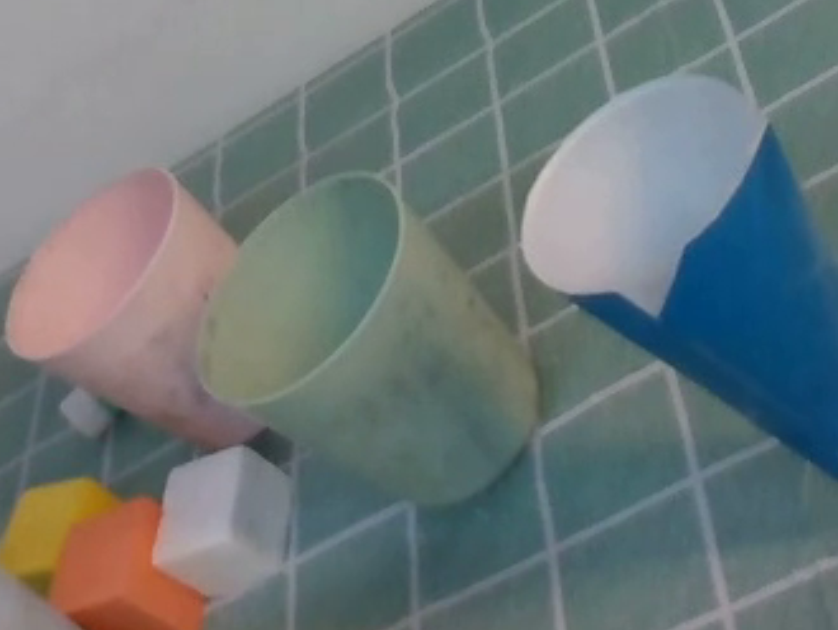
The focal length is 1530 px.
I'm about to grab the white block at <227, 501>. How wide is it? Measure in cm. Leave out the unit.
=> 4.1
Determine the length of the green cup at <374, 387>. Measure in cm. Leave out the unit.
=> 10.7
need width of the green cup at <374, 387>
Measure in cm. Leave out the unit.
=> 6.9
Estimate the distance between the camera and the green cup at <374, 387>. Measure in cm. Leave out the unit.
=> 42.8
